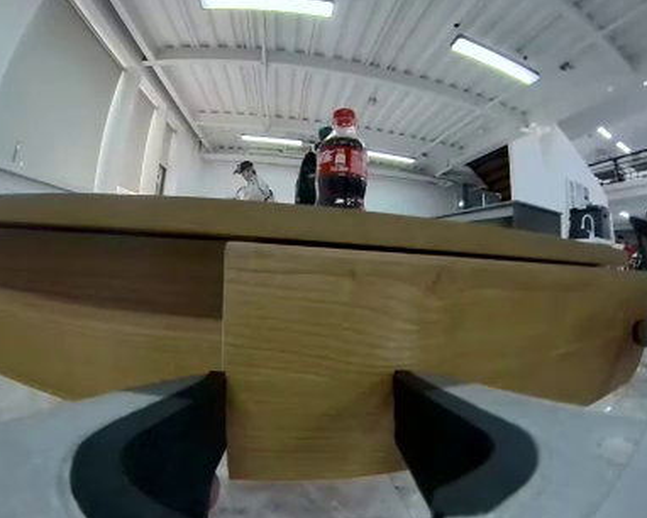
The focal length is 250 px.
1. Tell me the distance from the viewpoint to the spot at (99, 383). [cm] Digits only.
12
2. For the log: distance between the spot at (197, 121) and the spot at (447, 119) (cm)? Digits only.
459
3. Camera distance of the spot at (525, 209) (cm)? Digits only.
112
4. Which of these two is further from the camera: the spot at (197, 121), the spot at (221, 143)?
spot at (221, 143)
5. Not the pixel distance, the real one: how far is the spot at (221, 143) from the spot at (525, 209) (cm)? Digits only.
562
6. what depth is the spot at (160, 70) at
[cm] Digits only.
259
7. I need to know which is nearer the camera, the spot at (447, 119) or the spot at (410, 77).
spot at (410, 77)
